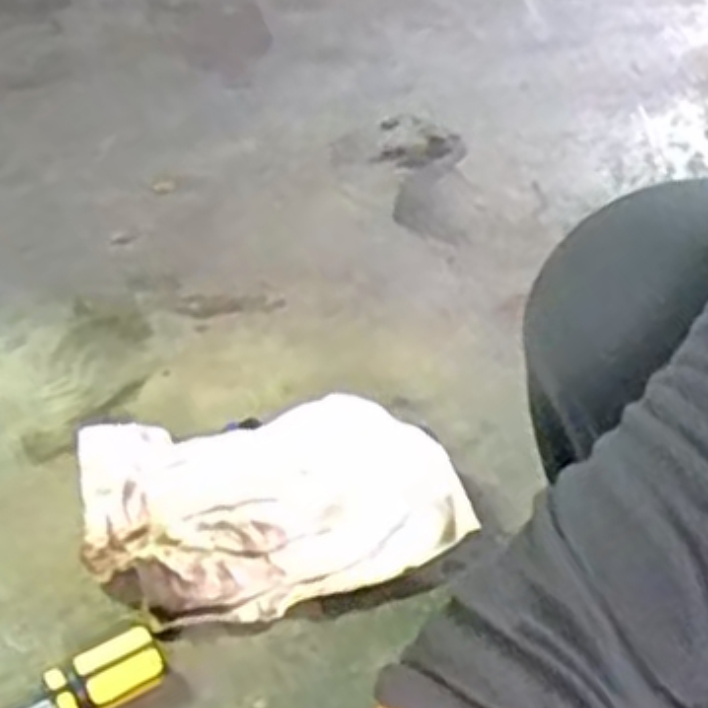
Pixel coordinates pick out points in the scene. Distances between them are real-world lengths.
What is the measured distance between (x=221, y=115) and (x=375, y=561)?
50.5 centimetres

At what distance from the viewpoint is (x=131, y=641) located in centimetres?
48.1

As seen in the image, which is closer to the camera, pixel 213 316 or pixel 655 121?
pixel 213 316

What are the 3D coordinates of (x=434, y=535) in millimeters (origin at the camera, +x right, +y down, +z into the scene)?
(35, 77, 525)

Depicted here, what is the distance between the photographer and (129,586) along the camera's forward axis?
521 mm

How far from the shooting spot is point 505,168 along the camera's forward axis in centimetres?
83.2

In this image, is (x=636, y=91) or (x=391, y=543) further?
(x=636, y=91)

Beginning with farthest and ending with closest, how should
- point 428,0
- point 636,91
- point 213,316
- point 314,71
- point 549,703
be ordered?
point 428,0
point 314,71
point 636,91
point 213,316
point 549,703

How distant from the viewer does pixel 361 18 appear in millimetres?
1122

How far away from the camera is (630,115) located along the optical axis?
874 mm

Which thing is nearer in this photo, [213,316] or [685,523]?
[685,523]

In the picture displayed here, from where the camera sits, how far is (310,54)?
3.433ft

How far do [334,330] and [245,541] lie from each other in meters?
0.185

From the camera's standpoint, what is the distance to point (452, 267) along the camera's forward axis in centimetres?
74.0

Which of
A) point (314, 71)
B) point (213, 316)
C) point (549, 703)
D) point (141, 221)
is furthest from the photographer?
point (314, 71)

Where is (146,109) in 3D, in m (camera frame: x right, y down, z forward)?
(-0.163, -0.193, 0.963)

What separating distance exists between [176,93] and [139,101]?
31mm

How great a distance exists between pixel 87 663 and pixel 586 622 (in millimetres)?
265

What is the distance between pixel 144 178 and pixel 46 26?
36.6cm

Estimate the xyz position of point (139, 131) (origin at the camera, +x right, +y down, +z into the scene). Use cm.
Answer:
(-16.5, -17.2, 94.0)

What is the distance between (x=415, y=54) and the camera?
102.4 centimetres

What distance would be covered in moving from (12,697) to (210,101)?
572 mm

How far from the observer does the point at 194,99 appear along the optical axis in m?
0.962
